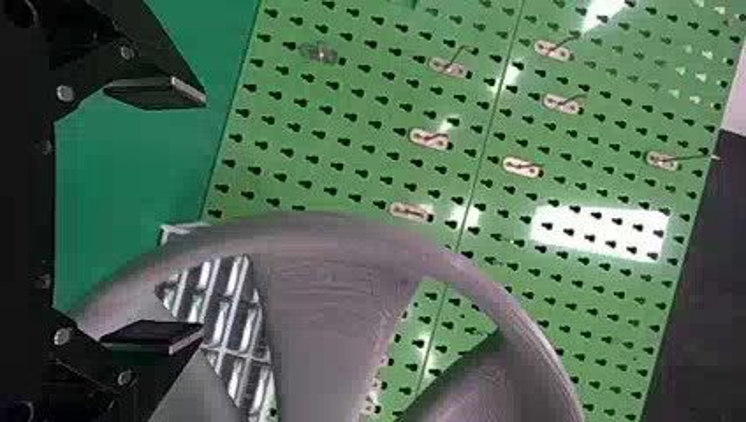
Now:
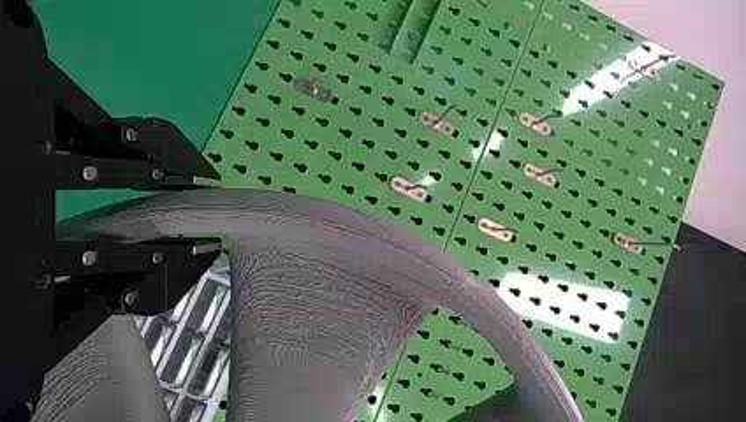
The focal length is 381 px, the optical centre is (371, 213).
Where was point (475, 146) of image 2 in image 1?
[491, 85]
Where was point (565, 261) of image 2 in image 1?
[596, 188]
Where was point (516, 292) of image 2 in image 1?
[548, 226]
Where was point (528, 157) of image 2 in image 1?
[548, 87]
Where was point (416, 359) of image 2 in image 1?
[457, 302]
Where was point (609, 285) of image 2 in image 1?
[645, 206]
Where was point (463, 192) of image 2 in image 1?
[484, 134]
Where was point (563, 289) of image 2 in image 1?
[597, 216]
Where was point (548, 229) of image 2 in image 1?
[575, 158]
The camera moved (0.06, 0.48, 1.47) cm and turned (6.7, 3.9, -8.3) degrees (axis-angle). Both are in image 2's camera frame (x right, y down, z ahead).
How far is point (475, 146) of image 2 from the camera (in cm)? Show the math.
Match in image 1: (491, 85)
Lens distortion: small
Without the rotation = (491, 85) rotated by (-6.7, -3.9, 8.3) degrees = (473, 150)
Parallax in y = 150 − 146 = 4 px, too small to triangulate
Estimated depth ≈ 78.8 cm
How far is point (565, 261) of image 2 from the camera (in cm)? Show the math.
Match in image 1: (596, 188)
Lens distortion: small
Without the rotation = (596, 188) rotated by (-6.7, -3.9, 8.3) degrees = (561, 262)
Parallax in x = 561 − 565 = -4 px, too small to triangulate
Estimated depth ≈ 79.3 cm
